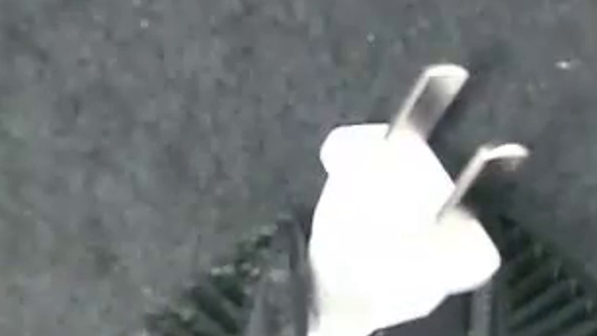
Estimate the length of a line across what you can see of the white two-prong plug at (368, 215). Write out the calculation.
True size ~ 2.6 cm
Edges: (322, 146), (432, 310)
Size in the image = sqrt((432 - 322)**2 + (310 - 146)**2) = 197 px
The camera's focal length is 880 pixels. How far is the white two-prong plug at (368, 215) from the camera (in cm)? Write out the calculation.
Depth = focal length * true size / size in the image = 880 * 2.6 / 197 = 11.6 cm
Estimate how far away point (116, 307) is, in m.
0.127
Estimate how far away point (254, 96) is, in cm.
11.3
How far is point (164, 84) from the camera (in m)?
0.112
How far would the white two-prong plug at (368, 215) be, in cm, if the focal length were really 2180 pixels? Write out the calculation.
Depth = focal length * true size / size in the image = 2180 * 2.6 / 197 = 28.8 cm
